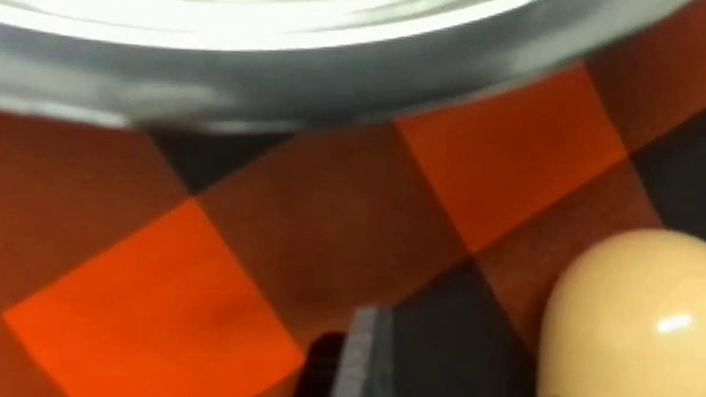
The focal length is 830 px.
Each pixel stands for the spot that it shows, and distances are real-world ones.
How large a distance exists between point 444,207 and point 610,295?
0.041m

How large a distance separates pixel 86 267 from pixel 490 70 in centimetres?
10.0

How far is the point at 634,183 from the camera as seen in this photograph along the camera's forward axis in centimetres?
17.3

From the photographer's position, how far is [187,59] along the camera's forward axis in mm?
83

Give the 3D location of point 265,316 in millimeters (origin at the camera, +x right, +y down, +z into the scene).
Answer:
(-17, 23, 167)

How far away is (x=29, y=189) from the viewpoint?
0.158 meters

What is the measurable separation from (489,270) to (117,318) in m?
0.074

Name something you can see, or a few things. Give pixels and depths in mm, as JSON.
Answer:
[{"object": "egg", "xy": [656, 378], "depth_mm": 136}]

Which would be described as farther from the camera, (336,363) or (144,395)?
(144,395)

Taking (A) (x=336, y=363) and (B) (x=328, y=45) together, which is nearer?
(B) (x=328, y=45)

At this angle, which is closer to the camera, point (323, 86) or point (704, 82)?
point (323, 86)

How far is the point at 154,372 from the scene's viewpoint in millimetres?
165

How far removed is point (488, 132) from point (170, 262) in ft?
0.220

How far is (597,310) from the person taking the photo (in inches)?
5.58

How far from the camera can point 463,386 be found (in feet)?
0.572

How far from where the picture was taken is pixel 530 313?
174 millimetres

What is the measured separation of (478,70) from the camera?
8.9 centimetres

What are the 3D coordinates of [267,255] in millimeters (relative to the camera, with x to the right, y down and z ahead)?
(-16, 11, 165)
